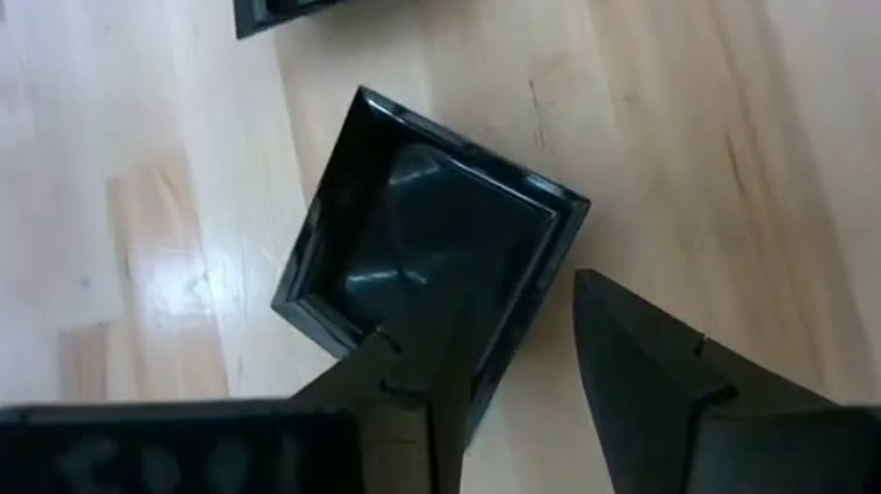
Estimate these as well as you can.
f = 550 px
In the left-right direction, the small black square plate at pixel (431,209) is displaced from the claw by 0.8 inches to the left.
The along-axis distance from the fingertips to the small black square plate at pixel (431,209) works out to 0.8 inches.
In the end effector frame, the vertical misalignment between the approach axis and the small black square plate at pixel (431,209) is 0.4 inches up.
